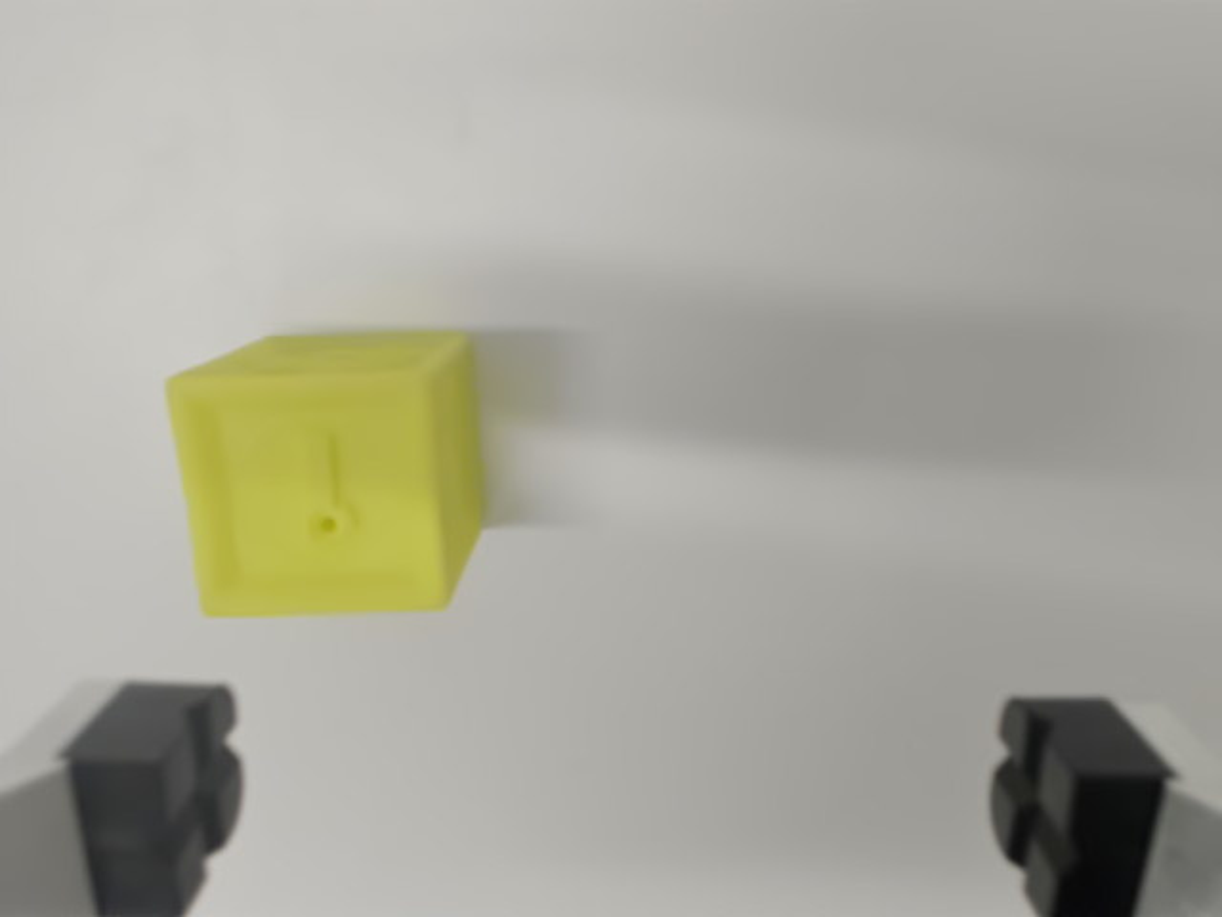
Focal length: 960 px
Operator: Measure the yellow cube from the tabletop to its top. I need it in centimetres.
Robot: The yellow cube rises 5.3 centimeters from the tabletop.
